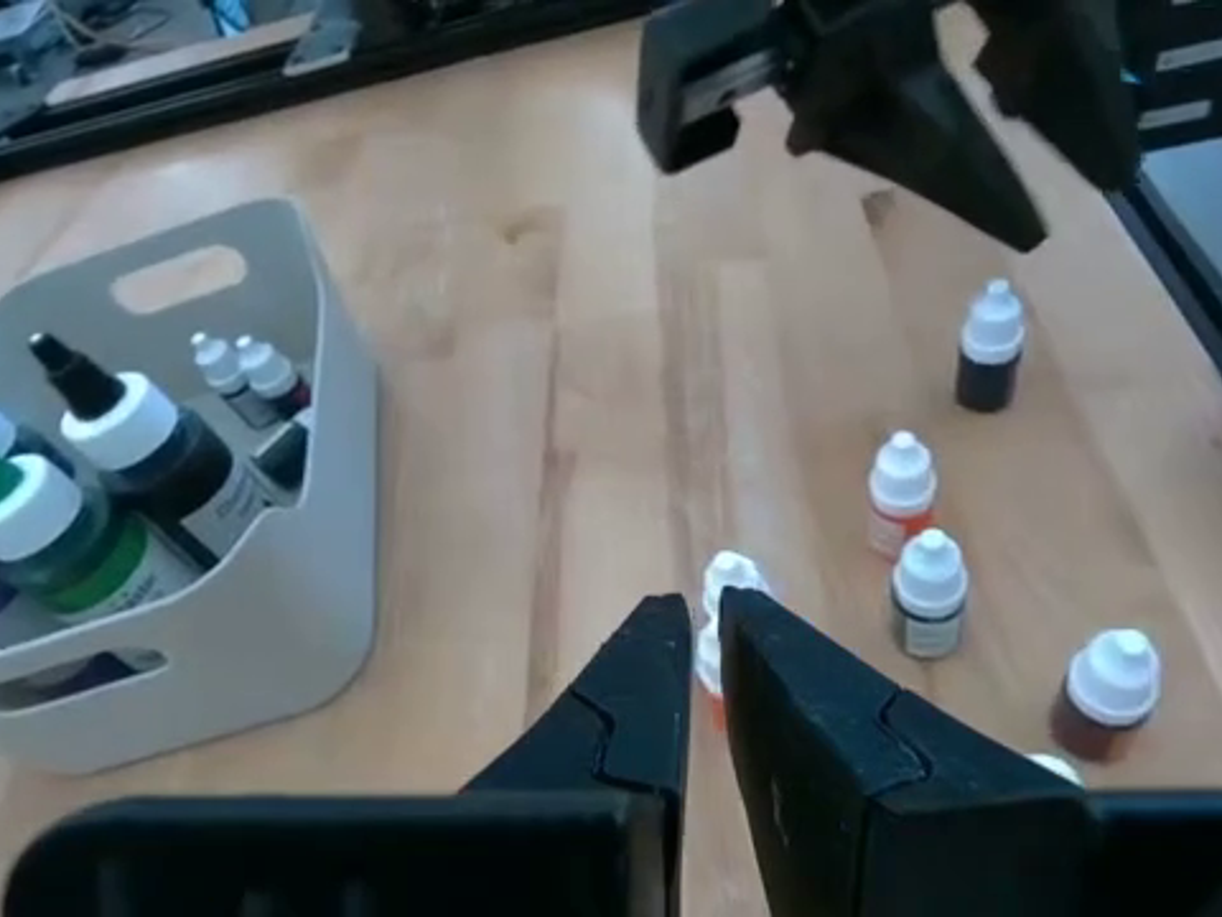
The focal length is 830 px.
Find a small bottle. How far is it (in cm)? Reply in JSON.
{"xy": [930, 571], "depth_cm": 20.7}
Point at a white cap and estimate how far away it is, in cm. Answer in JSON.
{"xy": [1111, 686], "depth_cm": 18.2}
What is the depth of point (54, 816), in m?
0.274
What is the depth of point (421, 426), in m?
0.351
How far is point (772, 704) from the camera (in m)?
0.080
